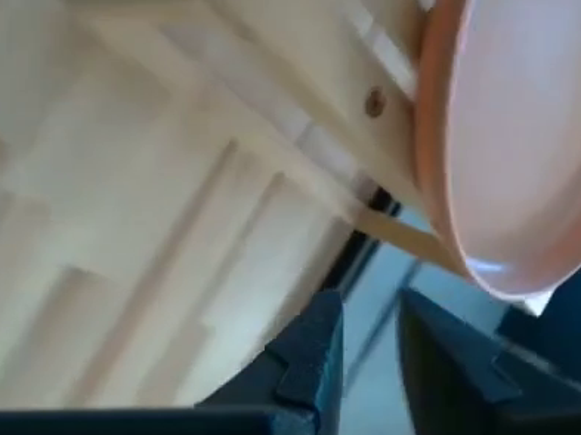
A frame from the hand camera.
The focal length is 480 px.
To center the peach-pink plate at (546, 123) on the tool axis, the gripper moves 0.09m to the right and 0.02m up.
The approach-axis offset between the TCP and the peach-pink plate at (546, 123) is 0.12m.
